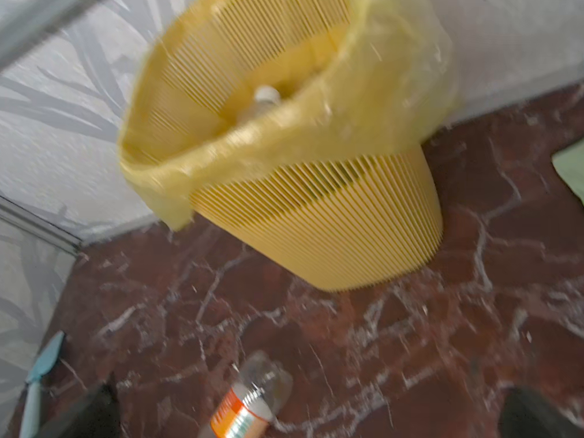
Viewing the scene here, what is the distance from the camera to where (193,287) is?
662mm

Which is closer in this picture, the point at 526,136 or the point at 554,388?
the point at 554,388

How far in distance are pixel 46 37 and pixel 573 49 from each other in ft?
2.30

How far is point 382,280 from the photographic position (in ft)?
1.59

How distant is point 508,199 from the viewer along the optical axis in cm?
44.6

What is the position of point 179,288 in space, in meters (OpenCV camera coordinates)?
(-0.188, 0.106, 0.677)

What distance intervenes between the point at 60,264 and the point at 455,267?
89.2 centimetres

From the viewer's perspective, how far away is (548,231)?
41.0 centimetres

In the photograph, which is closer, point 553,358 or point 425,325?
point 553,358

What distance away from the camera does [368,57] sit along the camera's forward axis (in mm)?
232

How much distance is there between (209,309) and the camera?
2.042ft

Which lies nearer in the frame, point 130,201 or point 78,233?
point 130,201

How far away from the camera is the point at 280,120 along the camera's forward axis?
0.781 ft

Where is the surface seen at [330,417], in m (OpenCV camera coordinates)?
(0.043, 0.202, 0.450)

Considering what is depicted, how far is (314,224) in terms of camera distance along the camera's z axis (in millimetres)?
358

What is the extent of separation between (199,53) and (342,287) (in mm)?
317

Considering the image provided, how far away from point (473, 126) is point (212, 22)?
1.183 ft

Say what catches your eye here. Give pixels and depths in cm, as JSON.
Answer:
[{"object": "bin", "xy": [322, 238], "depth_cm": 38.3}]
